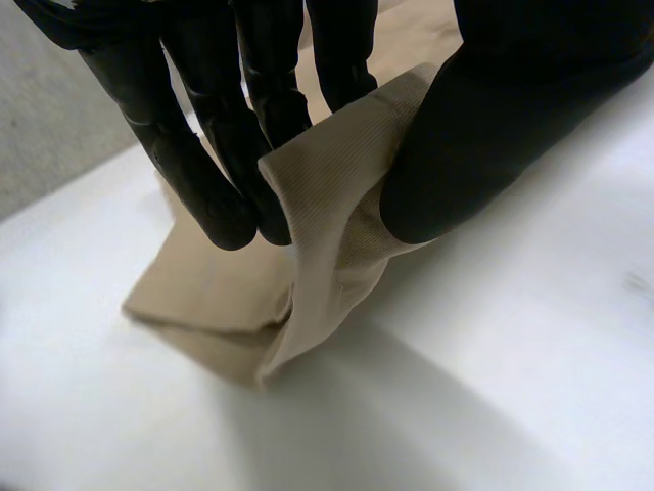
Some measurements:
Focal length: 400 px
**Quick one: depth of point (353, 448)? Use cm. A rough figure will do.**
Roughly 22 cm.

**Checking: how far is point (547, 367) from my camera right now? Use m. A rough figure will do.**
Roughly 0.22 m.

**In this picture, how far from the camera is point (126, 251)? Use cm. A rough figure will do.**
Roughly 43 cm.

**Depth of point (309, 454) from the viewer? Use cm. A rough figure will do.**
Roughly 22 cm.

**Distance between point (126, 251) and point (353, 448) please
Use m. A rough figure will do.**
Roughly 0.33 m.

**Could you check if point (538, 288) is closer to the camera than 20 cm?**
No.

